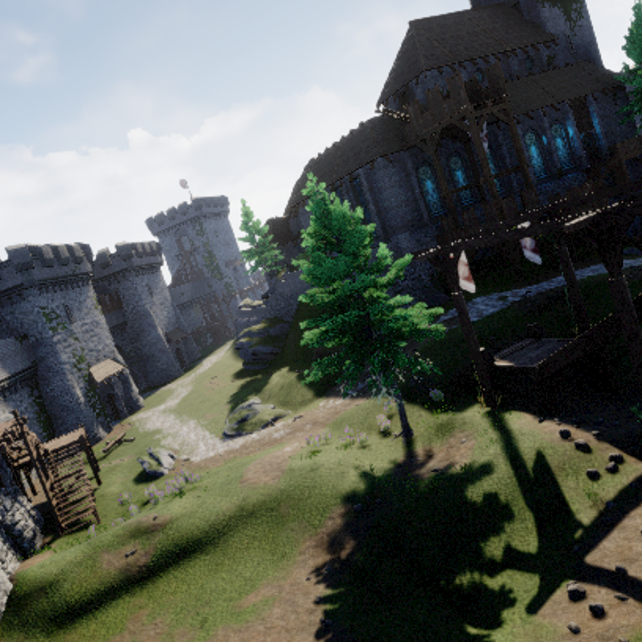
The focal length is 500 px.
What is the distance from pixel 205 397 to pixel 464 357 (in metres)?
25.5

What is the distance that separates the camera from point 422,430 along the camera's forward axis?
70.1 feet

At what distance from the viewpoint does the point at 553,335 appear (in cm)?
2676

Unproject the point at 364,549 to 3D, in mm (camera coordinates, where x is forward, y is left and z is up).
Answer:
(15570, -1191, -6844)

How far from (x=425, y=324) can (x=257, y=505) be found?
31.7 feet

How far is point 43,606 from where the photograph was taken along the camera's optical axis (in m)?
16.2

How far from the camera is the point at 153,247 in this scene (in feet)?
210

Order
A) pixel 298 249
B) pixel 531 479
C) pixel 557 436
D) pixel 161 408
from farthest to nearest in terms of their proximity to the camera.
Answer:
pixel 298 249
pixel 161 408
pixel 557 436
pixel 531 479

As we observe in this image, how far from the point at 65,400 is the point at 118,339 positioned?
18482 millimetres

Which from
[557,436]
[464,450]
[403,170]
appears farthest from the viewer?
[403,170]

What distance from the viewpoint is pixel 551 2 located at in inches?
1916

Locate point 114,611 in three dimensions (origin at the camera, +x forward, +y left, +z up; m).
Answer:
(16.18, 6.91, -9.61)

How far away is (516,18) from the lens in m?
49.0

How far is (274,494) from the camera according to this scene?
1973cm

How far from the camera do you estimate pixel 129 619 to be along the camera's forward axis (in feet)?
52.1

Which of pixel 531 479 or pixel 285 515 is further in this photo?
pixel 285 515

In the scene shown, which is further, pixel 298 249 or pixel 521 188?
pixel 298 249

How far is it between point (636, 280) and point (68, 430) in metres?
40.1

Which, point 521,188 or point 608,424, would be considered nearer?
point 608,424

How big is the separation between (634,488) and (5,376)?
34936 millimetres

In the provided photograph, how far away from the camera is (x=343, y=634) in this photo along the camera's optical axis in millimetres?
12563

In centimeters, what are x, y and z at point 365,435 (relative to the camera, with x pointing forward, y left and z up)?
(2243, -180, -492)

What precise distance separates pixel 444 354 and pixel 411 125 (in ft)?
57.2
